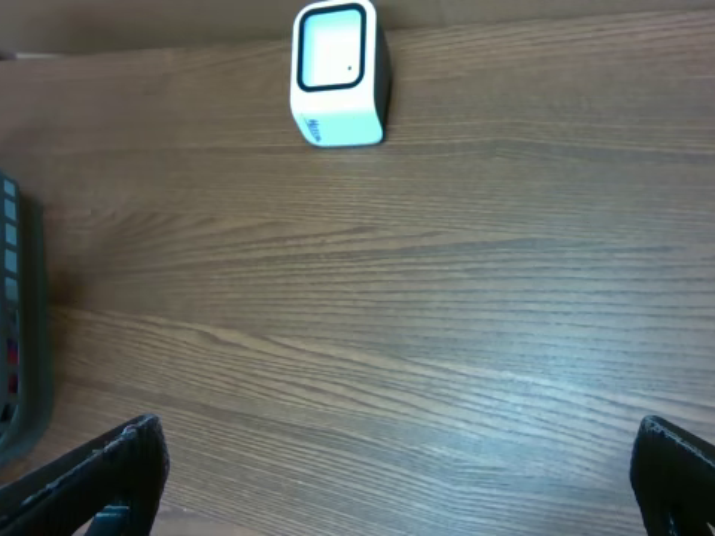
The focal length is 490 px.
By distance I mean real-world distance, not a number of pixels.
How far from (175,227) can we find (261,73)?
0.22 m

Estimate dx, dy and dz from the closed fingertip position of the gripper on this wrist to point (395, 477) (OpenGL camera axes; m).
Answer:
(0.023, -0.132, -0.289)

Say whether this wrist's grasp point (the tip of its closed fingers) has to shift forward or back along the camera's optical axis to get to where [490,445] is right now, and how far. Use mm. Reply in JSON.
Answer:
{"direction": "forward", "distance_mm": 272}

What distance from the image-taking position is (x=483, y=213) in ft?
1.44

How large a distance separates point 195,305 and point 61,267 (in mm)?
209

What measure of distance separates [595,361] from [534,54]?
1.040 feet

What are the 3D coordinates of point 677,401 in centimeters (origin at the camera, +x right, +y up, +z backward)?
(23.3, -9.7, -33.2)

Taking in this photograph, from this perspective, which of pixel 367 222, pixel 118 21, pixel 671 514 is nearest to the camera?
pixel 671 514

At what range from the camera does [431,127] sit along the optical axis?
493 millimetres

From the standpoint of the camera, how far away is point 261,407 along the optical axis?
0.45 metres

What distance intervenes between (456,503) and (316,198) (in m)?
0.32

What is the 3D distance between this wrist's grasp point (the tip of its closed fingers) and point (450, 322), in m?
0.33

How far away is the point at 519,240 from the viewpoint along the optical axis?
0.42 meters

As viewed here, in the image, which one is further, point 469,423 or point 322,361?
point 322,361

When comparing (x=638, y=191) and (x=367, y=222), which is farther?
(x=367, y=222)

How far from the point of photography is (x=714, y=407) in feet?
1.06

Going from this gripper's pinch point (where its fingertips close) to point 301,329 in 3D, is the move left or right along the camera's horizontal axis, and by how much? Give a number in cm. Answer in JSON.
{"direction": "left", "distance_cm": 5.9}

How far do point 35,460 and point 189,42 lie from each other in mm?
543

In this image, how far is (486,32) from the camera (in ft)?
1.69

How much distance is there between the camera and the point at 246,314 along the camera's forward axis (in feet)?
1.60

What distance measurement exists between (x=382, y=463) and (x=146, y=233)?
0.38 m

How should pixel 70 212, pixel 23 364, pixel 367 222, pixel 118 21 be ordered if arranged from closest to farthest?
pixel 367 222 < pixel 23 364 < pixel 70 212 < pixel 118 21

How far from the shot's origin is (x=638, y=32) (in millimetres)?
451

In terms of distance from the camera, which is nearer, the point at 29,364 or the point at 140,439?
the point at 140,439

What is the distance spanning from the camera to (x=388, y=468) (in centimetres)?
38.8

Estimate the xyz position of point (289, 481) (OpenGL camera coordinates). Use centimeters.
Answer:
(-5.6, -18.0, -41.2)

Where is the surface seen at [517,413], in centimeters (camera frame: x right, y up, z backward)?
(12.5, -11.3, -36.8)
